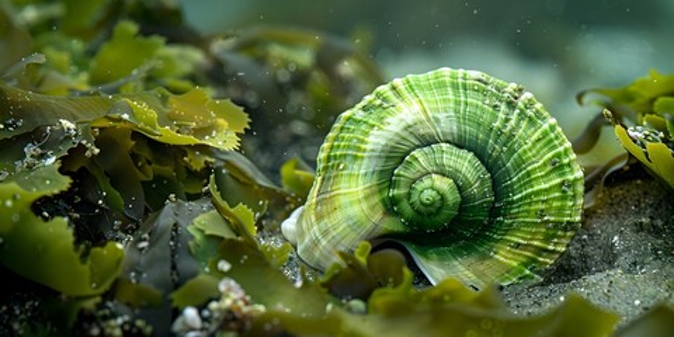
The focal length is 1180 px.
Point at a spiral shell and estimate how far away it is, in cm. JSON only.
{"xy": [447, 179], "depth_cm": 20.5}
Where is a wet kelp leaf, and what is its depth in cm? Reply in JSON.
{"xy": [179, 118], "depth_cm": 23.1}
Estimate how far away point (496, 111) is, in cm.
20.9
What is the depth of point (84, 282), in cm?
18.2
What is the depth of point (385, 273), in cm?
19.4
